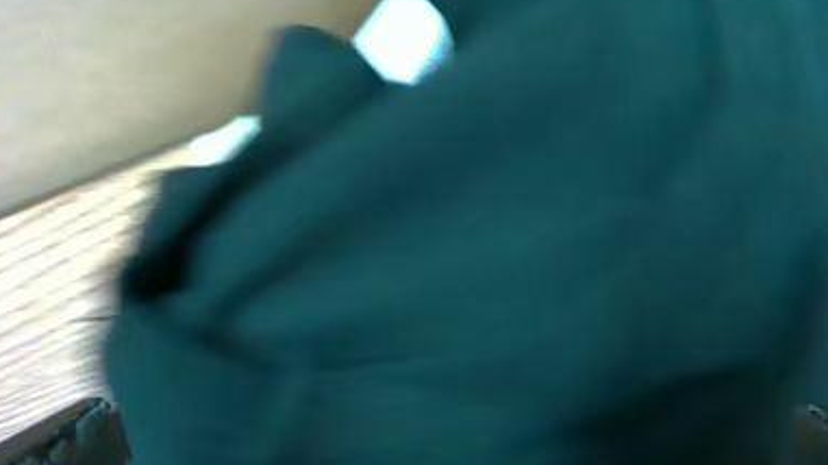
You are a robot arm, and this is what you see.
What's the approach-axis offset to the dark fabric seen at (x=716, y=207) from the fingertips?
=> For the fingertips to be even with the dark fabric seen at (x=716, y=207), the arm must advance 9.6 cm.
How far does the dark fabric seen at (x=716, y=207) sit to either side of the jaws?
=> For the fingers to line up with the dark fabric seen at (x=716, y=207), the hand should shift 6.9 cm right.
